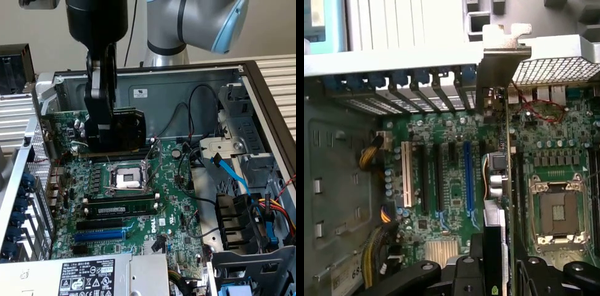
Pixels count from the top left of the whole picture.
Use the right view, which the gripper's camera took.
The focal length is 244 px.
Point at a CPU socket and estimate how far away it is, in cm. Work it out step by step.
Location: (558, 212)
Opposite edges: (557, 182), (560, 248)
Apparent size = sqrt((560 - 557)^2 + (248 - 182)^2) = 66 px
True size ≈ 8.5 cm
Depth = focal length * true size / apparent size = 244 * 8.5 / 66 = 31.4 cm
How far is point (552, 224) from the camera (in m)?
0.32
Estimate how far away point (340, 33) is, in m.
0.33
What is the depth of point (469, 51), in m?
0.18
